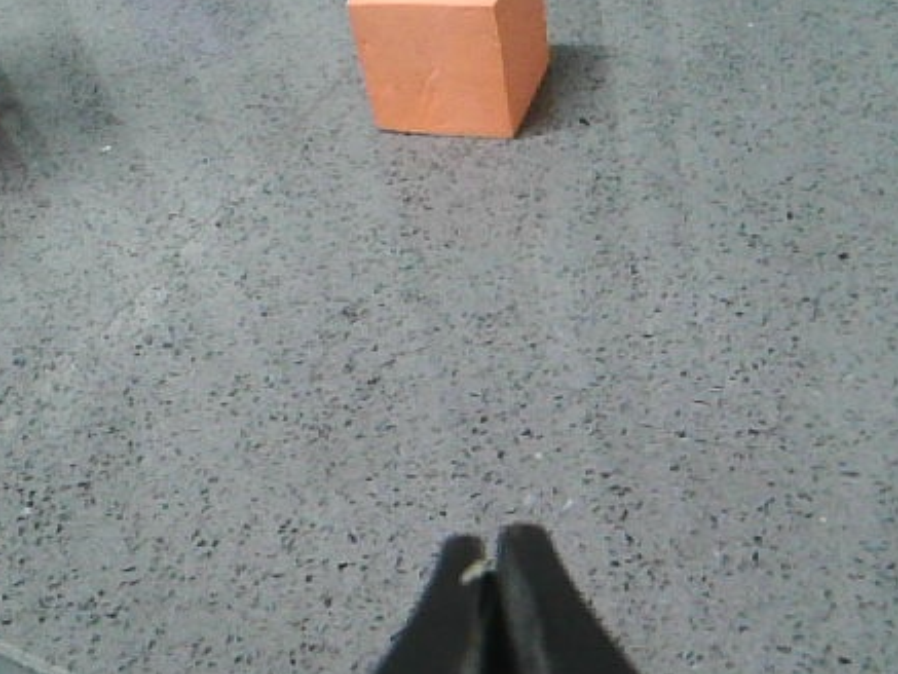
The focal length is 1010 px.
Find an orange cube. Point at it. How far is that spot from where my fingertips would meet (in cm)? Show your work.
Where the fingertips would meet: at (516, 609), depth ≈ 11.7 cm
Orange cube: at (449, 21), depth ≈ 38.4 cm
Forward = object depth - fingertip depth = 38.4 - 11.7 = 26.7 cm
Right of the fingertips ≈ -1.9 cm
Down from the fingertips ≈ -14.9 cm
Total distance = √(forward² + right² + down²) = √(26.7² + (-1.9)² + (-14.9)²) = 30.6 cm
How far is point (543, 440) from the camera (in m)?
0.30
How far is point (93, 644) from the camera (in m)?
0.27
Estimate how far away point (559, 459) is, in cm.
29.5
